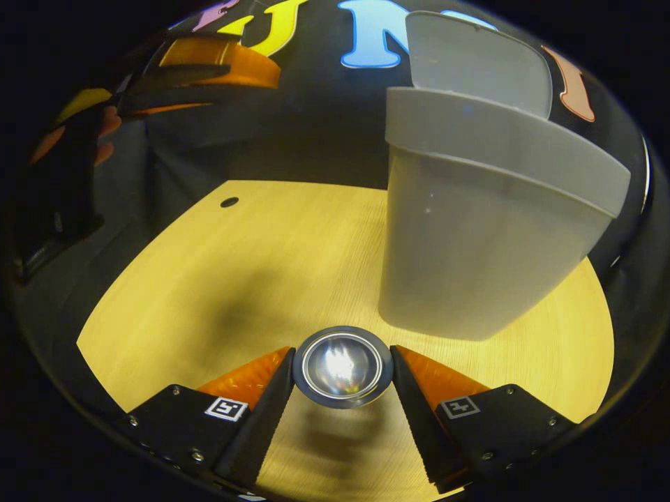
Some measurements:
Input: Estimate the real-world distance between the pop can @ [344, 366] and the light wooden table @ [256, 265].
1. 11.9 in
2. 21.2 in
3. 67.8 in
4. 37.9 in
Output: 1
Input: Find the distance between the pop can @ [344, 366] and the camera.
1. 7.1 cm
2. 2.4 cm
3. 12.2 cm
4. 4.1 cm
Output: 3
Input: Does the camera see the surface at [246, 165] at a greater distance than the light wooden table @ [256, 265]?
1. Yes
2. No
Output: 1
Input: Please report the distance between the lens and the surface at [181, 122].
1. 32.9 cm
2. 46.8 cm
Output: 2
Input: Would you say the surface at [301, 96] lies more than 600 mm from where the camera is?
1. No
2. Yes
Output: 1
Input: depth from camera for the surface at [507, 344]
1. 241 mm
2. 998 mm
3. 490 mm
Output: 1
